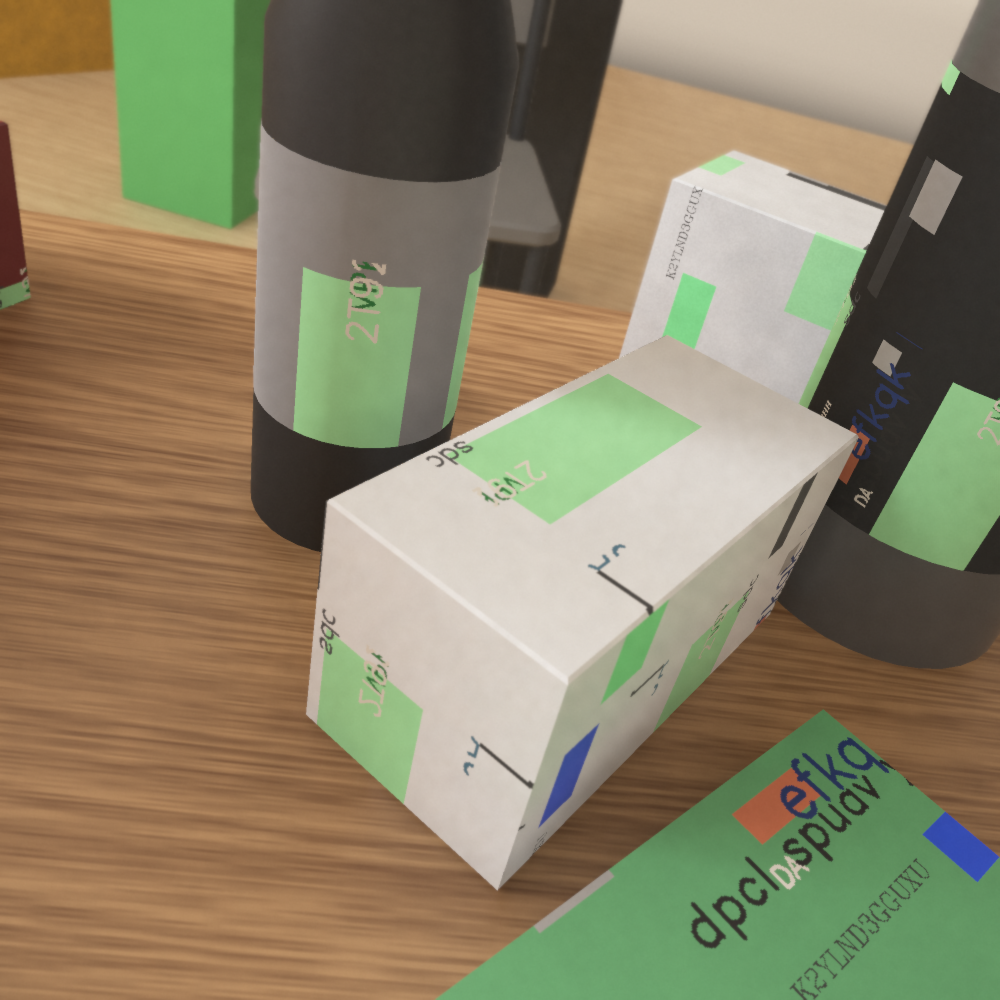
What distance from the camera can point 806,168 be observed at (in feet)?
11.702

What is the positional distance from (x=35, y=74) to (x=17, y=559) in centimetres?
310.9

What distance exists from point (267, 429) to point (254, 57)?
6.896 feet

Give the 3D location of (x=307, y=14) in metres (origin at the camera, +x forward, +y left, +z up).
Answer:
(0.200, 0.041, 0.103)

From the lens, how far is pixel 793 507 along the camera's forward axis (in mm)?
237

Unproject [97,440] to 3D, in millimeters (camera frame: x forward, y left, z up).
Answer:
(304, 130, 19)

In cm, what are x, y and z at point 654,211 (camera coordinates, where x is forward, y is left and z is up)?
(287.3, -47.1, 88.0)

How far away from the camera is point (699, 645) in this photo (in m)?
0.236

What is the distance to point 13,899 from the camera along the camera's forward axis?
7.35 inches

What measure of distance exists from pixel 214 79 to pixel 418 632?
2146mm

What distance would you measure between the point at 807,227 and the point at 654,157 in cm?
321.1

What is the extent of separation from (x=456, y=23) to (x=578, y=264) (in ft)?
7.583

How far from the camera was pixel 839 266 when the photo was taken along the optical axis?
33.2cm

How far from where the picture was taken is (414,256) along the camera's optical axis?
22.7 cm

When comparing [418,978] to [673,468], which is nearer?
[418,978]

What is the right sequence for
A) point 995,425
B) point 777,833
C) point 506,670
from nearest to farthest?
1. point 506,670
2. point 777,833
3. point 995,425

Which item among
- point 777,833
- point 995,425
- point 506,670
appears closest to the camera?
point 506,670

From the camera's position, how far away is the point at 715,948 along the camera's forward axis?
181 millimetres

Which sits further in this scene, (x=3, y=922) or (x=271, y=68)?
(x=271, y=68)

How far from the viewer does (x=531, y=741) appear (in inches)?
7.01

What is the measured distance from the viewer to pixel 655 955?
0.178 m

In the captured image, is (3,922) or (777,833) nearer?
(3,922)

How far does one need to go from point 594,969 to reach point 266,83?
20.1cm
